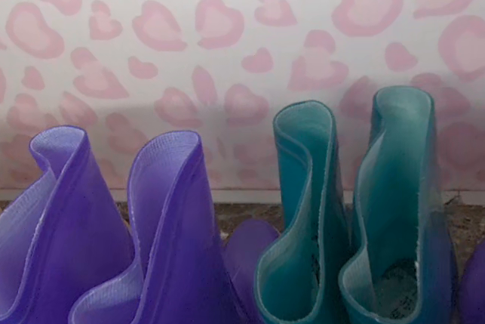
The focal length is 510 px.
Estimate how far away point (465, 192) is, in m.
0.63
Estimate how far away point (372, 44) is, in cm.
53.8
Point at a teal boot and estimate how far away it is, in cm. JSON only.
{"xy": [299, 286], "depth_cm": 30.0}
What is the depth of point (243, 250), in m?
0.56
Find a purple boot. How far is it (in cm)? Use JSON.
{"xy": [53, 248], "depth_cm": 34.8}
